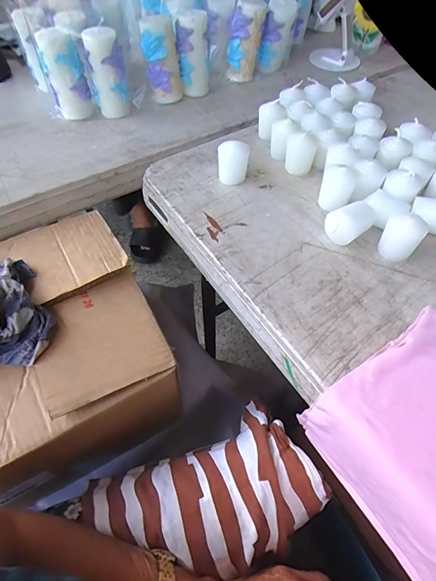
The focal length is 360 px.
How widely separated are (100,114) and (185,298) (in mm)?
350

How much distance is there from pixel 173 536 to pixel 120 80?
584 mm

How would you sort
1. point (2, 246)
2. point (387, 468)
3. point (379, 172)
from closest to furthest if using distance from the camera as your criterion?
point (387, 468), point (379, 172), point (2, 246)

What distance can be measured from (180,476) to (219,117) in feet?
1.644

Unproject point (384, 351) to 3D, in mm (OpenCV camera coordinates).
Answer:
(149, 55, 318)

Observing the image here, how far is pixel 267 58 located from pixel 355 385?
59.0 centimetres

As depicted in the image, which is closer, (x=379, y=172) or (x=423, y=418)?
(x=423, y=418)

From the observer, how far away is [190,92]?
597 mm

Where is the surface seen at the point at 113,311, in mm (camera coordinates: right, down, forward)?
(-119, 24, 406)

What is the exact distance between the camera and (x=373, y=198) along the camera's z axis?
0.401 metres

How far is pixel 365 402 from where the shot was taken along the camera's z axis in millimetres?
293

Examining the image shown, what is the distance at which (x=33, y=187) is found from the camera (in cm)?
47.8

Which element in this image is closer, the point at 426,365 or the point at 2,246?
the point at 426,365

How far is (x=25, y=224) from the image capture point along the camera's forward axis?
47.6 centimetres

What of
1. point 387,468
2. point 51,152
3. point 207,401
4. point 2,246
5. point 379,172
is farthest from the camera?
point 207,401

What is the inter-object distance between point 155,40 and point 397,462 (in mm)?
600

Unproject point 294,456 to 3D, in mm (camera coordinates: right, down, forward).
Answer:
(78, 169, 363)

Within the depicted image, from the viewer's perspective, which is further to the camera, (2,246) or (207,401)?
(207,401)

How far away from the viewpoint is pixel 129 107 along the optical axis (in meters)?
0.564

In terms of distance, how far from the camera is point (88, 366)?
1.191 ft

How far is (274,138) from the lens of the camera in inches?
19.03

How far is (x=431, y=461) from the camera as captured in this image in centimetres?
26.7

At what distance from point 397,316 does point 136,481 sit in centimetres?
32.2
